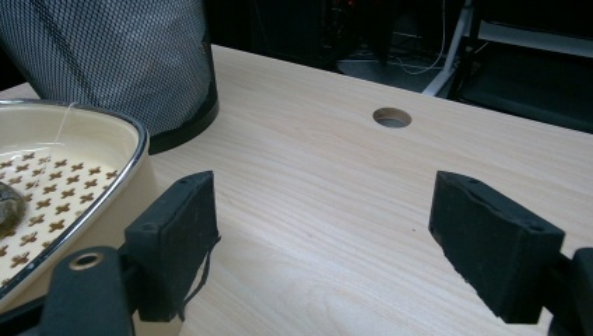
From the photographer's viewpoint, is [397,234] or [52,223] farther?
[397,234]

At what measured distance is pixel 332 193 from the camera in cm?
29.8

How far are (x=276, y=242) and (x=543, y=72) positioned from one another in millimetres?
1089

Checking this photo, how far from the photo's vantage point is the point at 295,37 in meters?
1.778

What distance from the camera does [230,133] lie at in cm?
37.6

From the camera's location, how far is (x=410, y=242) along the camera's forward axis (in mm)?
255

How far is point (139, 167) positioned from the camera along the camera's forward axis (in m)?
0.140

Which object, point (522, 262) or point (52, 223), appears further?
point (52, 223)

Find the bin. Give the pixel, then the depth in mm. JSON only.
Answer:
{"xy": [119, 63], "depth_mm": 285}

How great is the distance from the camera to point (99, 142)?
6.99 inches

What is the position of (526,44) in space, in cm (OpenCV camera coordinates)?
(113.5, -60.7, 148.4)

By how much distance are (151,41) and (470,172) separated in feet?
1.139

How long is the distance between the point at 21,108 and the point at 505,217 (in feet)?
0.809

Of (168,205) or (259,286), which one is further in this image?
(259,286)

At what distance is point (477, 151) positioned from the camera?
34.2cm

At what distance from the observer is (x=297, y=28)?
5.718 feet

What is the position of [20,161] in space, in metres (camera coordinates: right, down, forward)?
(-0.166, -0.004, 0.181)

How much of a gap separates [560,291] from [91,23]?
0.330 m
